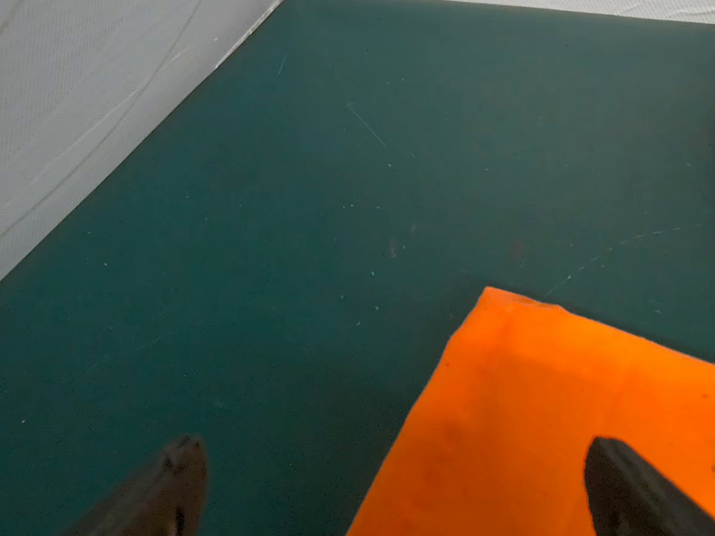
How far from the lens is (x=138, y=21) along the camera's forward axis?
30.5 cm

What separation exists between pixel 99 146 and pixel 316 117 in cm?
15.6

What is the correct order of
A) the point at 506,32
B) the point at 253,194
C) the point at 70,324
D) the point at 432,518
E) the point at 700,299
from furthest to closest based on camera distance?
the point at 506,32 > the point at 253,194 > the point at 70,324 > the point at 700,299 > the point at 432,518

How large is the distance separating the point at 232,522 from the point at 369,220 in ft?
0.449

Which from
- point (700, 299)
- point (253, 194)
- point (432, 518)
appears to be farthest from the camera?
point (253, 194)

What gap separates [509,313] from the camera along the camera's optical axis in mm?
177

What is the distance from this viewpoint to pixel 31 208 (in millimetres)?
273

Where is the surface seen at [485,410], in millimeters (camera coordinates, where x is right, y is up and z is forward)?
(51, -52, 158)

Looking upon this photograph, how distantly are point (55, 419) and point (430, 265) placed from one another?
0.172m

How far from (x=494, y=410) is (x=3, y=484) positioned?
0.190m

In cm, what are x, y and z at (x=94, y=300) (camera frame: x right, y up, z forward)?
(-13.1, -1.4, 22.0)

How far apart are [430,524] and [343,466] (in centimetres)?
3.6

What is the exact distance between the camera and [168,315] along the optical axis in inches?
8.14

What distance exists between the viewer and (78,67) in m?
0.277

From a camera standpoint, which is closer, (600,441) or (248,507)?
(600,441)

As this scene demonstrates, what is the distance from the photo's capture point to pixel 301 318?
19.4 centimetres

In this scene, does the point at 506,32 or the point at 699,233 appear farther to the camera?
the point at 506,32

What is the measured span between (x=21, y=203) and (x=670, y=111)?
413mm

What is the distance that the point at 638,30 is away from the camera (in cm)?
29.5

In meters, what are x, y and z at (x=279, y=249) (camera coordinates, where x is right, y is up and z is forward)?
(-0.040, 0.010, 0.219)

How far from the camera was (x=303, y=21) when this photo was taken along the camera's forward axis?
369 millimetres

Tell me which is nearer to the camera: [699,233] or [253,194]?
[699,233]

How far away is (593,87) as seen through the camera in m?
0.261
